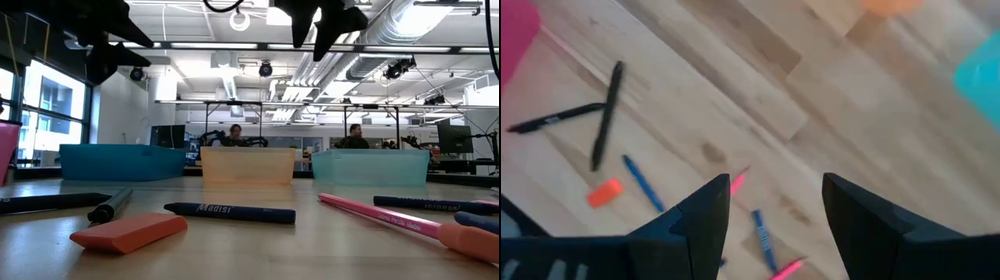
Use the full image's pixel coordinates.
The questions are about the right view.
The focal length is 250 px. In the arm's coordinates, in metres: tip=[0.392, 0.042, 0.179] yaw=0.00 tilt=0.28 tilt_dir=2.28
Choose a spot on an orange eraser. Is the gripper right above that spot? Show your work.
Orange eraser: pixel (604, 193)
Spot straight below the gripper: (795, 132)
Gap right in the image ≈ -0.243 m
Gap up in the image ≈ -0.082 m
Image right, in the arm's axes = (cos(yaw), sin(yaw)) = (cos(0.00), sin(0.00)) = (1.000, 0.000)
Image up, in the arm's axes = (-sin(yaw), cos(yaw)) = (0.000, 1.000)
Move = gap right × image right + gap up × image up = -0.243 × (1.000, 0.000) + (-0.082) × (0.000, 1.000) = (-0.243, -0.082) m
New position = tip + move = (0.392, 0.042) + (-0.243, -0.082) = (0.149, -0.040) m
Distance to move = √((-0.243)² + (-0.082)²) = 0.256 m
Lined up (within 0.02 m)? 0.256 ≥ 0.02, so no
